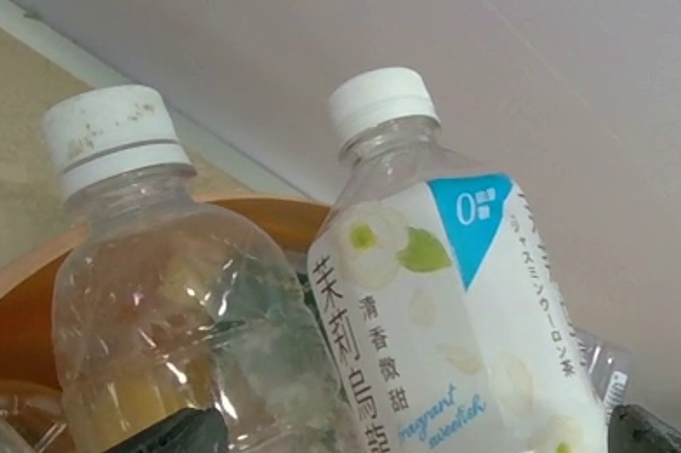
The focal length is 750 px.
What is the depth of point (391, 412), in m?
0.18
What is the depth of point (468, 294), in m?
0.18
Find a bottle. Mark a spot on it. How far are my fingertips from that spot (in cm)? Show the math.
Where the fingertips would meet: at (414, 417), depth: about 14.8 cm
Bottle: at (454, 347), depth: about 17.6 cm
Ahead = object depth - fingertip depth = 17.6 - 14.8 = 2.8 cm
Right of the fingertips: about 0.8 cm
Down from the fingertips: about -1.2 cm
Distance = sqrt(ahead^2 + right^2 + down^2) = sqrt(2.8^2 + 0.8^2 + (-1.2)^2) = 3.1 cm
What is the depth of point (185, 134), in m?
0.48
